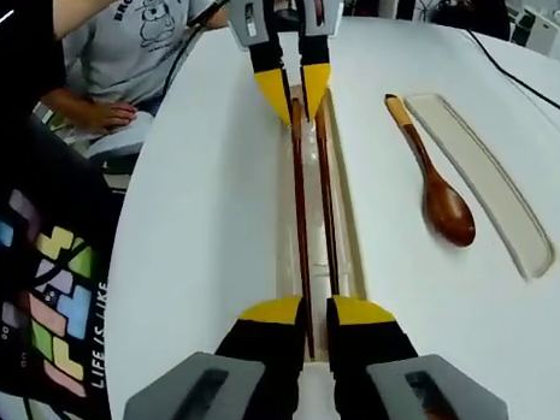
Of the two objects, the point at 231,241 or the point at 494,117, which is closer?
the point at 231,241

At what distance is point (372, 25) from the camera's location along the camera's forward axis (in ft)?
1.206

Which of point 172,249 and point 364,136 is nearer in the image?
point 172,249

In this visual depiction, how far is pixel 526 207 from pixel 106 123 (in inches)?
26.93

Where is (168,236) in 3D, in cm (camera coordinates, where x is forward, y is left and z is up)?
(19.2, 9.1, -2.3)

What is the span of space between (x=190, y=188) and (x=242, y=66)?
0.671 ft

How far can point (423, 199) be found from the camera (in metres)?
0.180

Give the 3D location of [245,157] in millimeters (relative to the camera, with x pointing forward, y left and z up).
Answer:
(223, 32, 47)

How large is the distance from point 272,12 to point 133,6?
49.4 cm

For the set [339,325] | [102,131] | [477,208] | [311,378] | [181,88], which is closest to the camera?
[339,325]

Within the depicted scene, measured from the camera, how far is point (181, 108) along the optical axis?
27.7 cm

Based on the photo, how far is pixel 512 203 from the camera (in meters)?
0.162

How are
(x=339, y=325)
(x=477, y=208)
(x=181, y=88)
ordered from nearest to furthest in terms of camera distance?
(x=339, y=325), (x=477, y=208), (x=181, y=88)

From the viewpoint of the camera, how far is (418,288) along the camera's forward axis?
14.8cm

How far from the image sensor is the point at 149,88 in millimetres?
528

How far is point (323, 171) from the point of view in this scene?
0.204 meters

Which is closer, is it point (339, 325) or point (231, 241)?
point (339, 325)

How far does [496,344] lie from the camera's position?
0.369ft

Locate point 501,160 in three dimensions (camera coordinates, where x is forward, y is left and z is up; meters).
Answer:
(0.187, -0.229, 0.046)

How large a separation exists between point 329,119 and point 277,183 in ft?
0.292

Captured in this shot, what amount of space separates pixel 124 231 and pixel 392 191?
23.3 centimetres

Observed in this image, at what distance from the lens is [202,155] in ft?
0.756

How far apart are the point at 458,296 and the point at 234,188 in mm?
192
